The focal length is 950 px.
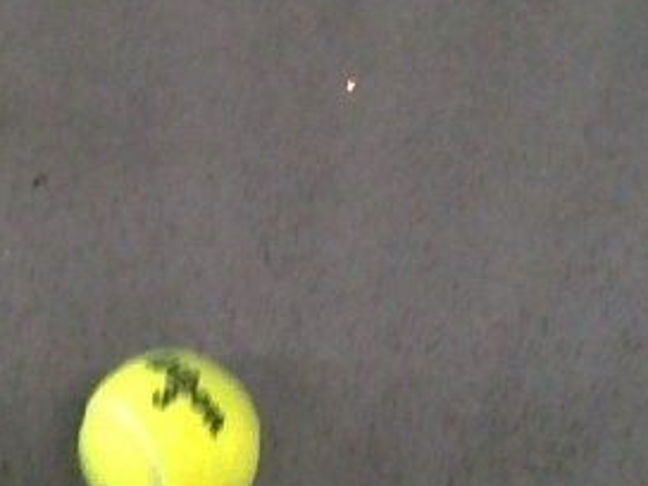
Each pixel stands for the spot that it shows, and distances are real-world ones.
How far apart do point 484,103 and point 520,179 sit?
0.07 meters

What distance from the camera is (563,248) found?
0.49 metres

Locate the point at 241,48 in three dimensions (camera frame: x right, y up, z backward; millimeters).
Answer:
(-52, 121, -594)

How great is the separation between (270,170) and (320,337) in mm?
116

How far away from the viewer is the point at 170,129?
53.1 centimetres

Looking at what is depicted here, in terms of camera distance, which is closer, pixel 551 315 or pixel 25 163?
pixel 551 315

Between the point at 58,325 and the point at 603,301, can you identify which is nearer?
the point at 58,325

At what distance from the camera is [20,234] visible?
1.513ft

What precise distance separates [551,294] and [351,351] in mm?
107

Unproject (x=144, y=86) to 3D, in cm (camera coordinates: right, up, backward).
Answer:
(-10.7, 9.3, -55.8)

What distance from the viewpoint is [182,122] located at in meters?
0.54

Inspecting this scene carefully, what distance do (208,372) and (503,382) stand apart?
0.494 feet

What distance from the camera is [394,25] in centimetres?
63.0

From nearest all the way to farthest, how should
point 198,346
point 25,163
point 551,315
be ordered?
point 198,346 → point 551,315 → point 25,163

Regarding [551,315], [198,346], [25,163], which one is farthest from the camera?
[25,163]

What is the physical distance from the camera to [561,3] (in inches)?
26.31

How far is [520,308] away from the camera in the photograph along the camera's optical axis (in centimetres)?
46.2

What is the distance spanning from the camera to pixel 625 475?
402mm

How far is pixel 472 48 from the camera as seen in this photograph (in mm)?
620

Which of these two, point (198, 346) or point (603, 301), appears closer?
point (198, 346)

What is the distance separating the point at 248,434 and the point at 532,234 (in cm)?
22.2

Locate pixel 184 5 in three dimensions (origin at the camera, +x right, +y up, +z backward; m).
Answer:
(-0.093, 0.157, -0.624)

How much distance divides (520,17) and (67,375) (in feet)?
1.32
